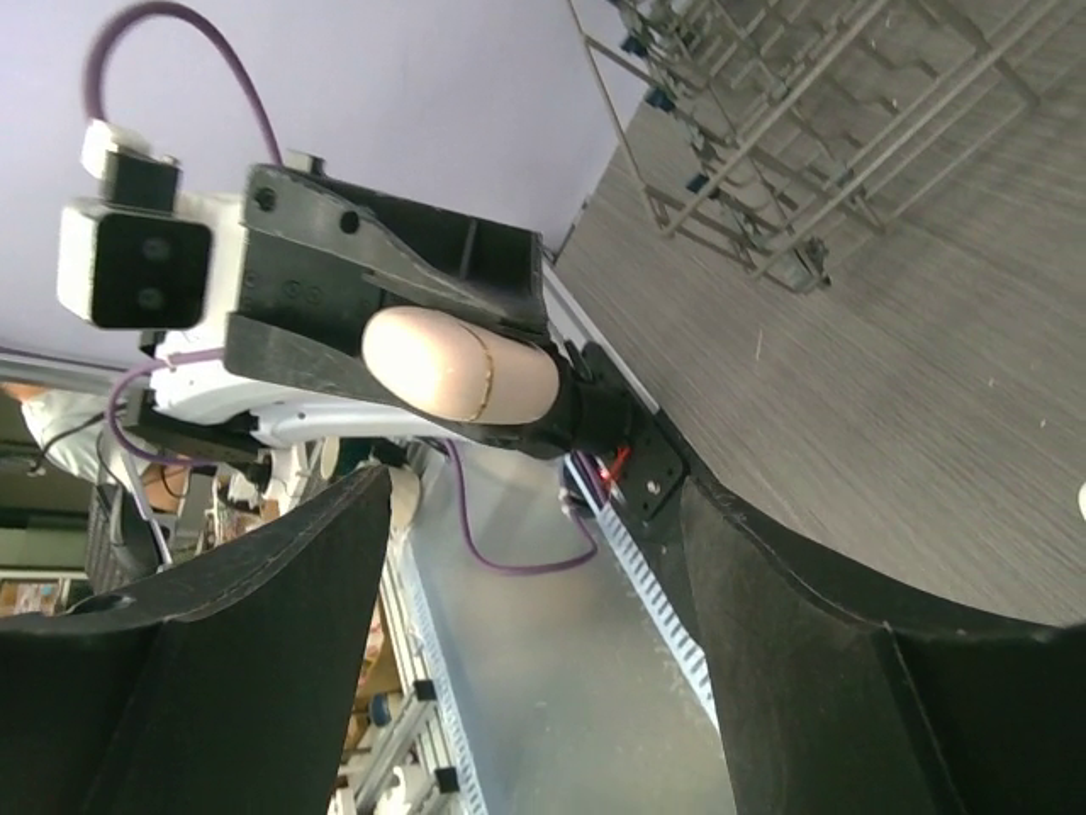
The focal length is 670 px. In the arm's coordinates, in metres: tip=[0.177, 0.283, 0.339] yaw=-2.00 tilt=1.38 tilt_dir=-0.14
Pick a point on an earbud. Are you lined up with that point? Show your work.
Earbud: at (459, 372)
Going straight down, the gripper lands at: (1078, 576)
Offset right in the picture ≈ -0.009 m
Offset up in the picture ≈ 0.028 m
Picture right, in the arm's axes = (cos(yaw), sin(yaw)) = (cos(-2.00), sin(-2.00)) = (-0.416, -0.909)
Picture up, in the arm's axes = (-sin(yaw), cos(yaw)) = (0.909, -0.416)
Move = offset right × picture right + offset up × picture up = -0.009 × (-0.416, -0.909) + 0.028 × (0.909, -0.416) = (0.029, -0.003) m
Goal = tip + move = (0.177, 0.283) + (0.029, -0.003) = (0.206, 0.280) m
Distance to move = √(0.029² + (-0.003)²) = 0.029 m
Lined up (within 0.02 m)? 0.029 ≥ 0.02, so no
